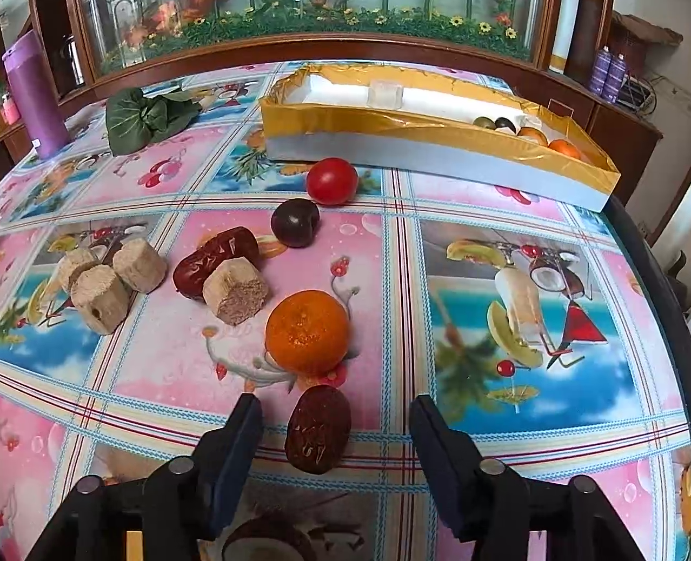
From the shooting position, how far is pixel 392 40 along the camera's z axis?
3.002 ft

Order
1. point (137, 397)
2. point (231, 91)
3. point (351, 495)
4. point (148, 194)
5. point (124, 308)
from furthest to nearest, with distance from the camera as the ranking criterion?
point (231, 91) > point (148, 194) > point (124, 308) > point (137, 397) > point (351, 495)

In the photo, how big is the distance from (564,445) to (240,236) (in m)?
0.18

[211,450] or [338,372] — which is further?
[338,372]

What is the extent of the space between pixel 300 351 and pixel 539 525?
0.10 meters

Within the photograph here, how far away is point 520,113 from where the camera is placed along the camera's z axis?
0.34 m

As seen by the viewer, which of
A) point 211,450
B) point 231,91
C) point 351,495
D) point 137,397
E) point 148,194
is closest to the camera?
point 211,450

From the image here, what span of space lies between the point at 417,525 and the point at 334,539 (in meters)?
0.03

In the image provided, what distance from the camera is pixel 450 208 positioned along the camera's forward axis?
20.9 centimetres

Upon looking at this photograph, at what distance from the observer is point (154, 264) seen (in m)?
0.15

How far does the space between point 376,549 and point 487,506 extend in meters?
0.06

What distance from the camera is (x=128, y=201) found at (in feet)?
0.71

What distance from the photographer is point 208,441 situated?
0.264 ft

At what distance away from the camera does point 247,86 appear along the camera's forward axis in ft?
1.25

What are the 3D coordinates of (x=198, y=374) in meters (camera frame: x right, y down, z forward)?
(-0.064, 0.040, 0.130)

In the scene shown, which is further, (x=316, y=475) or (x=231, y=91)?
(x=231, y=91)

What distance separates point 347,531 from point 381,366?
0.07 m

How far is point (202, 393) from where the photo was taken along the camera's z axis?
0.410 feet

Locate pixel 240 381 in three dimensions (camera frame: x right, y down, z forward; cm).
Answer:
(-4.4, 4.2, 13.0)

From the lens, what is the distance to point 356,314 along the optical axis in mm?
153

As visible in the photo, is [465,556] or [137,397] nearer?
[465,556]

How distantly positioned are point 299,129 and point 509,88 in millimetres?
370

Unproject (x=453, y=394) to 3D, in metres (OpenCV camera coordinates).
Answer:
(0.046, 0.047, 0.128)
